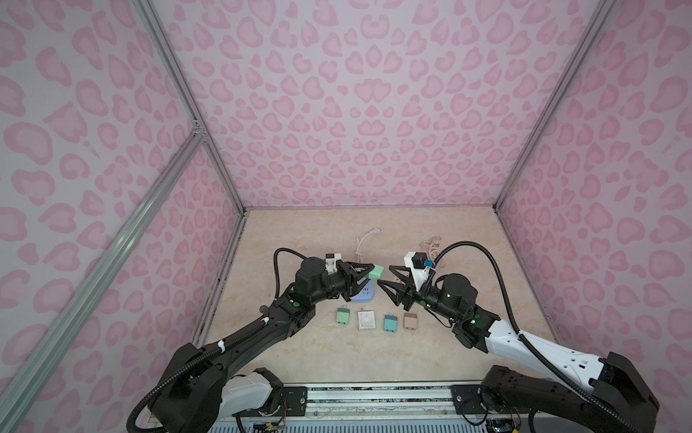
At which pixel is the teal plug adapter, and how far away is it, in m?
(390, 324), 0.872 m
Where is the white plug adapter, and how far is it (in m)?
(367, 320), 0.871 m
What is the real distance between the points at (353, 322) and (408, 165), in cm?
64.7
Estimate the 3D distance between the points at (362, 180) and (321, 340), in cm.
65.5
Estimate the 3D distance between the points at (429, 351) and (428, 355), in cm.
1.1
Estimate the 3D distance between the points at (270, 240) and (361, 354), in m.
0.585
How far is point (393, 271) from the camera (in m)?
0.747
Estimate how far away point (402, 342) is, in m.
0.855
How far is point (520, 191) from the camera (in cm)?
112.0
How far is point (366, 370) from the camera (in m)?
0.807
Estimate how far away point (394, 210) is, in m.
1.224
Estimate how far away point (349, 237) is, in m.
1.126
